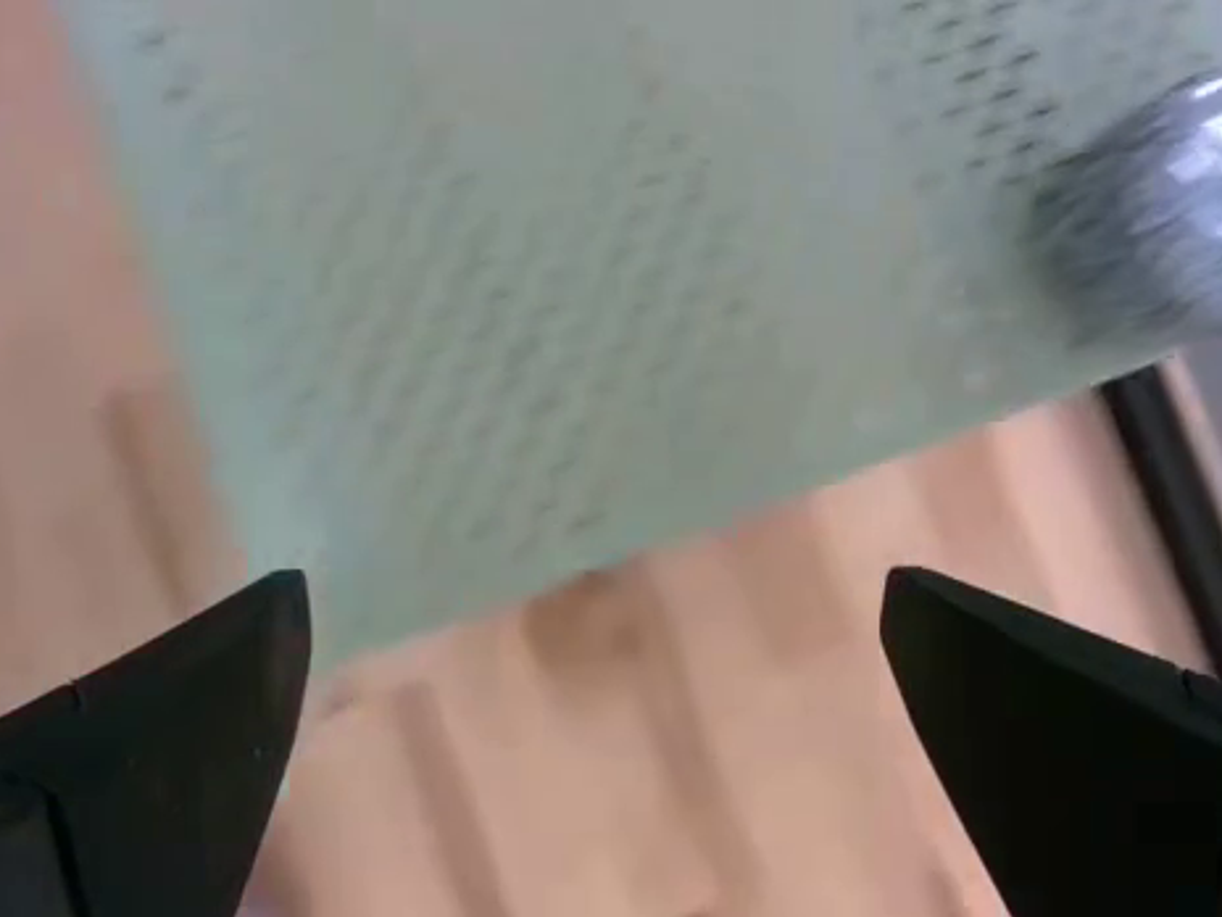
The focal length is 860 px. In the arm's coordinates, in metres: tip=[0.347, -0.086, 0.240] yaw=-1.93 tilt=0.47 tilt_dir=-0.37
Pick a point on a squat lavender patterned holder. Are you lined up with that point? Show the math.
Squat lavender patterned holder: pixel (1207, 212)
Going straight down, the gripper lands at: (558, 580)
Gap right in the picture ≈ 0.145 m
Gap up in the picture ≈ 0.088 m
Picture right, in the arm's axes = (cos(yaw), sin(yaw)) = (cos(-1.93), sin(-1.93)) = (-0.352, -0.936)
Picture up, in the arm's axes = (-sin(yaw), cos(yaw)) = (0.936, -0.352)
Move = gap right × picture right + gap up × picture up = 0.145 × (-0.352, -0.936) + 0.088 × (0.936, -0.352) = (0.031, -0.167) m
New position = tip + move = (0.347, -0.086) + (0.031, -0.167) = (0.378, -0.253) m
Distance to move = √(0.031² + (-0.167)²) = 0.170 m
Lined up (within 0.02 m)? 0.170 ≥ 0.02, so no
